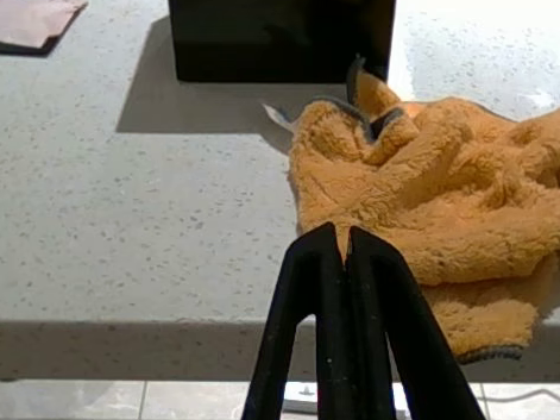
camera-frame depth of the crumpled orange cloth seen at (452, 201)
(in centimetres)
37.4cm
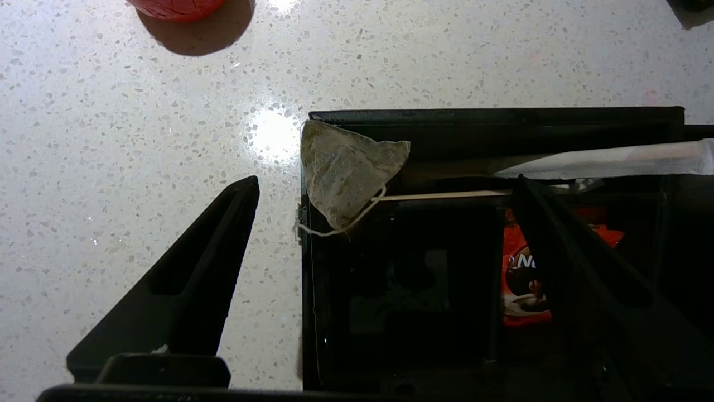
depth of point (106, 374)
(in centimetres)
5.7cm
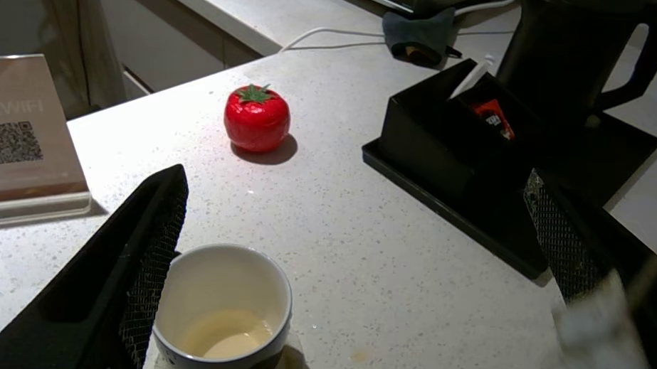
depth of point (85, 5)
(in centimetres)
148.2cm
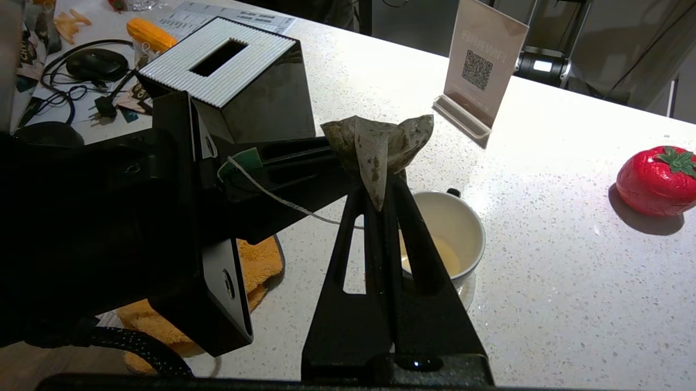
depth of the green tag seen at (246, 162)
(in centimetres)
14.7cm
